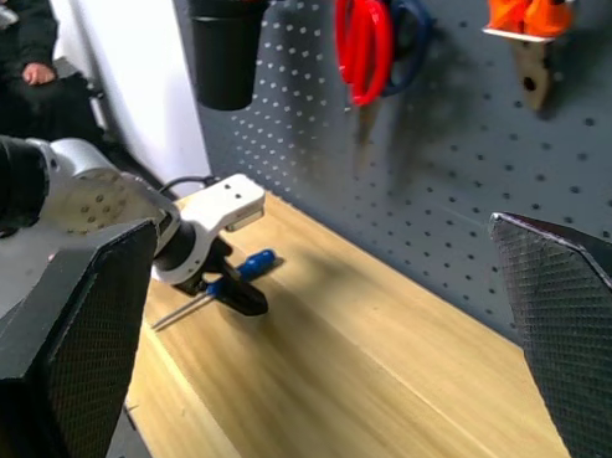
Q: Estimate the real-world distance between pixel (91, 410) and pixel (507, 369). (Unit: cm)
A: 41.4
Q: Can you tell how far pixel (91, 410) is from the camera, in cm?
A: 6.8
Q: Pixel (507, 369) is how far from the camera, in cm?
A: 42.1
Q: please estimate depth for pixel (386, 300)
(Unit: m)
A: 0.497
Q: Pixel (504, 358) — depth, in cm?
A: 43.1
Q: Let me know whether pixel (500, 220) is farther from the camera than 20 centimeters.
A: No.
